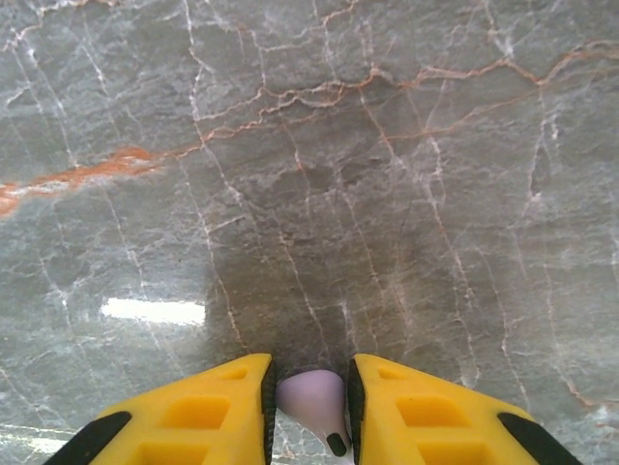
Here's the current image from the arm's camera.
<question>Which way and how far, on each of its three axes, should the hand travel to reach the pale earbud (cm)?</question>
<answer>left by 0.1 centimetres, down by 0.1 centimetres, back by 0.7 centimetres</answer>
